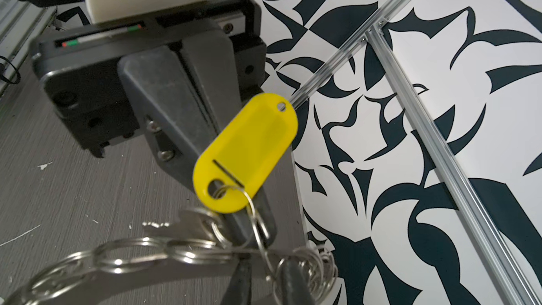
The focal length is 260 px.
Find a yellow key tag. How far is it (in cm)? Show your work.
Position in the image: (237, 161)
Edge pixels: (203, 203), (288, 102)
Apparent size = sqrt((288 - 203)^2 + (203 - 102)^2) = 132 px
Real size ≈ 4.8 cm
Distance = focal length * real size / apparent size = 260 * 4.8 / 132 = 9.5 cm
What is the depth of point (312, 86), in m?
0.923
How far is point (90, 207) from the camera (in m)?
0.477
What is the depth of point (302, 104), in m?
0.972
